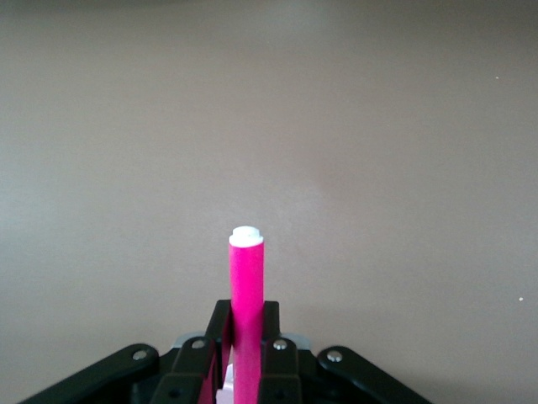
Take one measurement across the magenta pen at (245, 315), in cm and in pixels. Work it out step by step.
True size ≈ 1.3 cm
Opposite edges: (233, 315), (262, 315)
Size in the image = 262 - 233 = 29 px
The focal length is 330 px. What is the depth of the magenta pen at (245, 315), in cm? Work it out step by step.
Depth = focal length · true size / size in the image = 330 · 1.3 / 29 = 14.8 cm
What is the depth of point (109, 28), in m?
0.44
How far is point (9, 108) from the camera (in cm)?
42.6
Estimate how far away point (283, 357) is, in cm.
11.0
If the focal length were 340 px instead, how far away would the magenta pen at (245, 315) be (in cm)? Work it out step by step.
Depth = focal length · true size / size in the image = 340 · 1.3 / 29 = 15.2 cm
